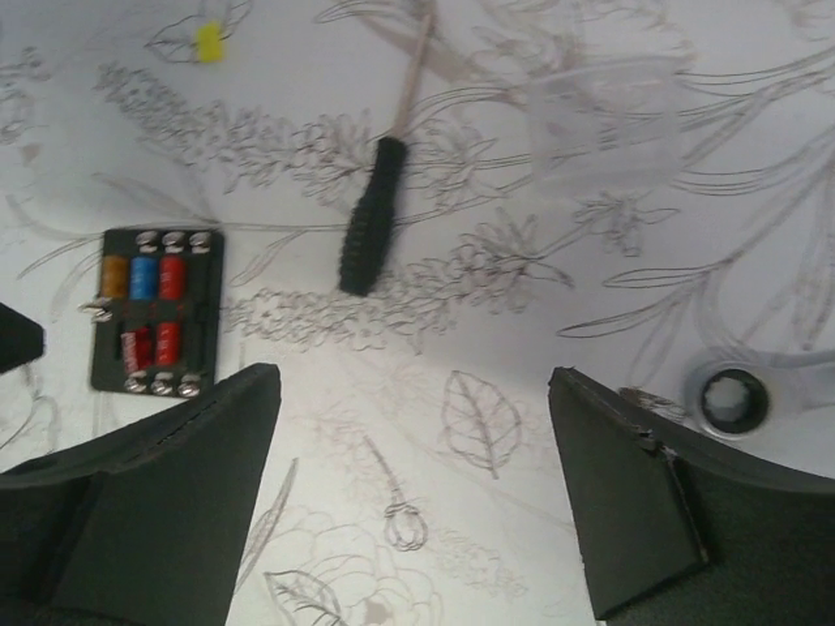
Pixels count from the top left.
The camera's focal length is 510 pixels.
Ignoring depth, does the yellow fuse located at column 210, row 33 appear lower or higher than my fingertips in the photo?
higher
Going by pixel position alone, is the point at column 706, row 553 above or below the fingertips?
below
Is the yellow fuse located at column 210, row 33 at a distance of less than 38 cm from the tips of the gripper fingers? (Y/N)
Y
